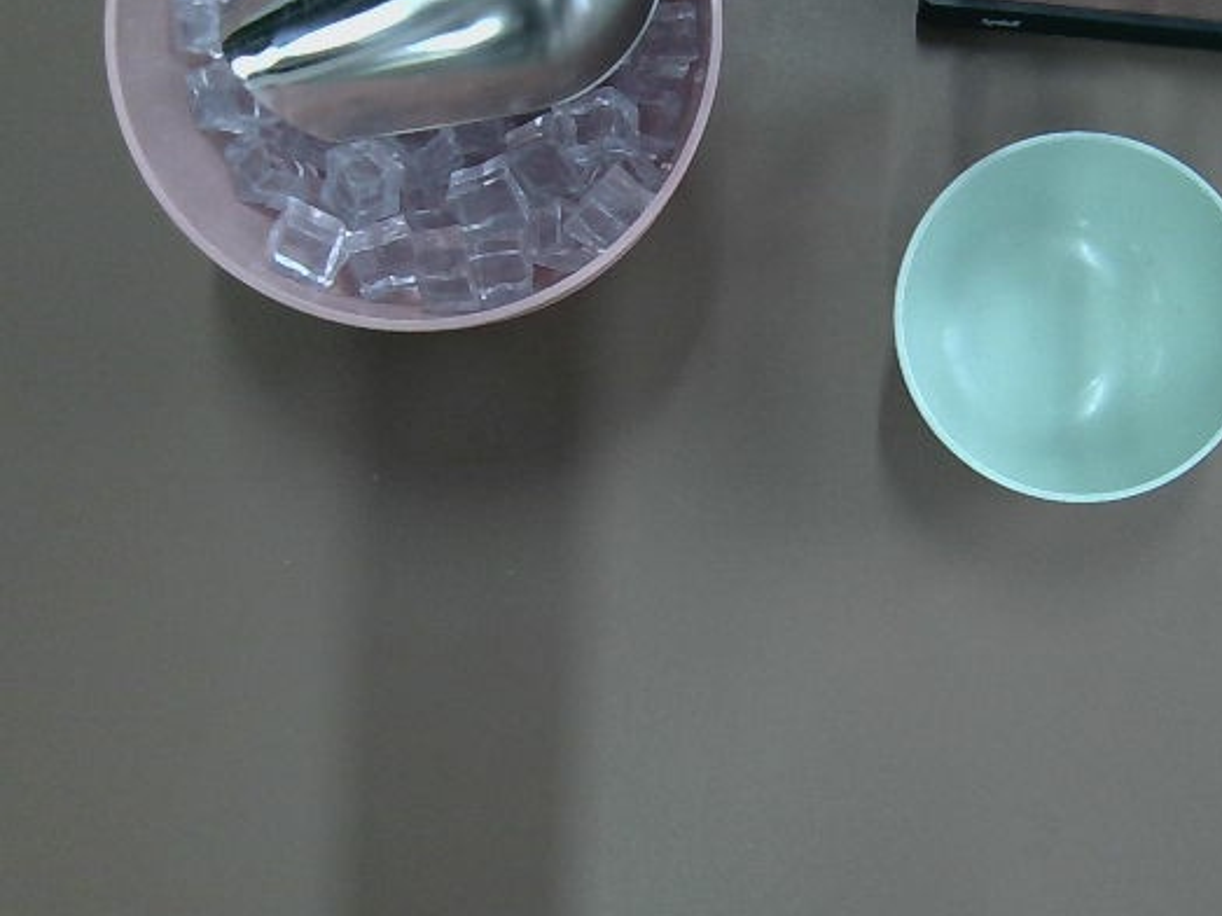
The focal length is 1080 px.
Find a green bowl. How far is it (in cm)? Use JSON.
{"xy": [1078, 318], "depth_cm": 44.1}
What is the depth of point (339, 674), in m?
0.438
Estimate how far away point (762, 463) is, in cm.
44.5
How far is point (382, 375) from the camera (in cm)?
44.2
